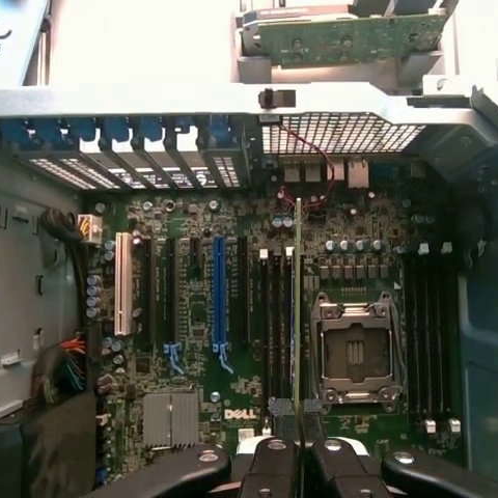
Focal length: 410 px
Would choosing the silver heatsink be an error if the request was for whichever of the silver heatsink and the green card at pixel (346, 35) is further left in the image?
no
Suppose the processor socket leans over sideways onto the silver heatsink. Which side of the processor socket should be propped, left or right, camera's view?
left
If every pixel's y were replaced by height minus y, which side would the processor socket land on, right or left?
right
A scanner reads this picture one horizontal line at a time, beginning with the top line. Which of the green card at pixel (346, 35) or the silver heatsink does it reach first?
the green card
